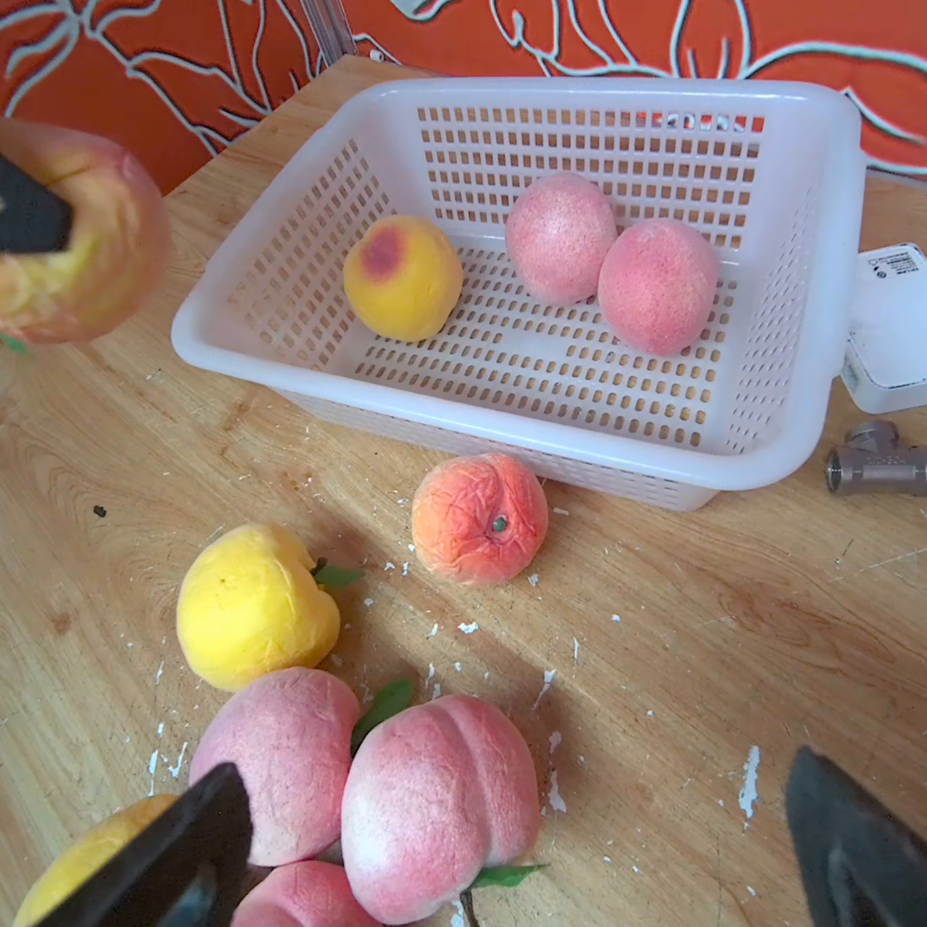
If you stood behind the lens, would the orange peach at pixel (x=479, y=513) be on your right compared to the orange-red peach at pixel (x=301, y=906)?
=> Yes
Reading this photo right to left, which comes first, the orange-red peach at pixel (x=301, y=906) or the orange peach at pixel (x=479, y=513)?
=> The orange peach
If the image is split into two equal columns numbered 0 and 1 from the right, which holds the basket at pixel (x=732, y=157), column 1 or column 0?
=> Column 0
